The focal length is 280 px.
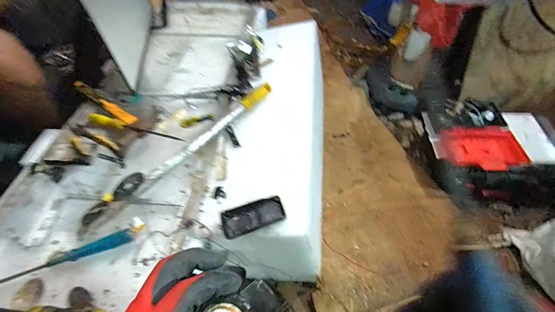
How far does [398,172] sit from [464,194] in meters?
0.20

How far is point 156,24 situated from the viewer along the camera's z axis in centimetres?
101.0

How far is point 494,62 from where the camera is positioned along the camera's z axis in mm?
900

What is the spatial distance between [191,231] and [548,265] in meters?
0.87

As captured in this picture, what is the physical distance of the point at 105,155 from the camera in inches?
24.99

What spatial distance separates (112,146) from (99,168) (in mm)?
60

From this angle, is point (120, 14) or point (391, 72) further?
point (391, 72)

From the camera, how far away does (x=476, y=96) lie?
3.170ft

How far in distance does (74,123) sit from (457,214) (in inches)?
43.05

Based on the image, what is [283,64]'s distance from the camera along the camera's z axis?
836mm

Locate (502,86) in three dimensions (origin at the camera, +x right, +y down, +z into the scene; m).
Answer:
(0.769, -0.236, 0.944)

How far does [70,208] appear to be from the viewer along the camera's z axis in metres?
0.56

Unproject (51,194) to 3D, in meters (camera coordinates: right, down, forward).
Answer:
(-0.448, 0.076, 0.549)

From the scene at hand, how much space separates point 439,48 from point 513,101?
31.4 cm

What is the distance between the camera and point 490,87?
94.7 cm

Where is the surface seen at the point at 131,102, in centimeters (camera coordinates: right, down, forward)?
(-40.8, -14.8, 77.0)

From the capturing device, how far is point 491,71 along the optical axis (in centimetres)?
92.3

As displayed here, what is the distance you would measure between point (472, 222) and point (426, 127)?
0.32 m

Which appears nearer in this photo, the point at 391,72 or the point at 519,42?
the point at 519,42

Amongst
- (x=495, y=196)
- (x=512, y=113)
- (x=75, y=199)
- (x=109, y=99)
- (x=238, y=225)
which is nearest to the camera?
(x=238, y=225)

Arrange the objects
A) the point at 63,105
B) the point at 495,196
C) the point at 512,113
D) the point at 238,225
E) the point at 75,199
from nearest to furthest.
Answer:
the point at 238,225 < the point at 75,199 < the point at 495,196 < the point at 512,113 < the point at 63,105

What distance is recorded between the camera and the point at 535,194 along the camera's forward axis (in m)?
0.83

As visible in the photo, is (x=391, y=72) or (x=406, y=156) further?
(x=391, y=72)
